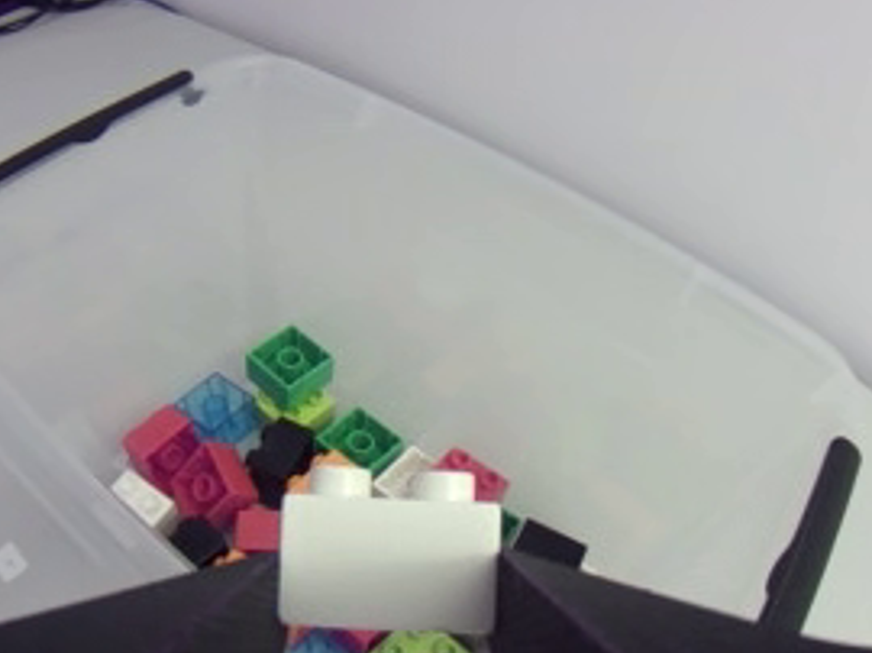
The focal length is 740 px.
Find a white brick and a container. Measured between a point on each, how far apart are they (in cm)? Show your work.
White brick: pixel (385, 557), depth ≈ 10.1 cm
Container: pixel (654, 363), depth ≈ 25.0 cm
Difference across the image ≈ 9.7 cm
Depth difference = 25.0 − 10.1 = 14.9 cm
Straight-line distance = √(difference across the image² + depth difference²) = √(9.7² + 14.9²) = 17.8 cm
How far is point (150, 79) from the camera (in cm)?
62.5
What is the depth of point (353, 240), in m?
0.317
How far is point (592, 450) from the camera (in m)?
0.290
